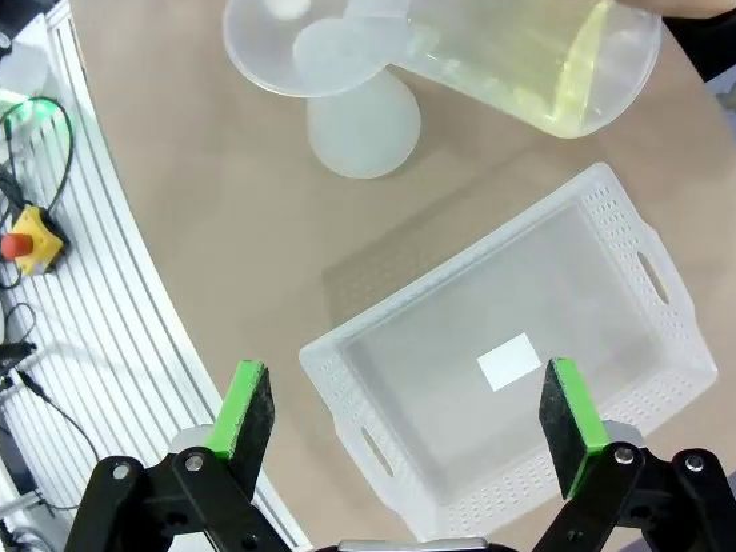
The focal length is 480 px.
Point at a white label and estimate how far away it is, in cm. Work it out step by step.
Location: (510, 363)
Endpoints: (485, 375), (534, 348)
Size in pixels = sqrt((534 - 485)^2 + (375 - 348)^2) = 56 px
True size ≈ 5.2 cm
Depth = focal length * true size / size in pixels = 480 * 5.2 / 56 = 44.6 cm
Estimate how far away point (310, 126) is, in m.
0.452
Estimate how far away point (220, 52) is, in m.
0.470
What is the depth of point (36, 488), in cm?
60.6
